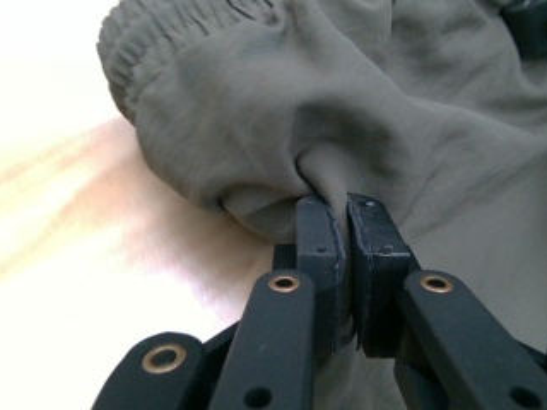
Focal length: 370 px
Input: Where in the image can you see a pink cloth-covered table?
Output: no pink cloth-covered table visible
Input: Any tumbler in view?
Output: nope
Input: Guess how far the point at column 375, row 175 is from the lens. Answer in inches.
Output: 5
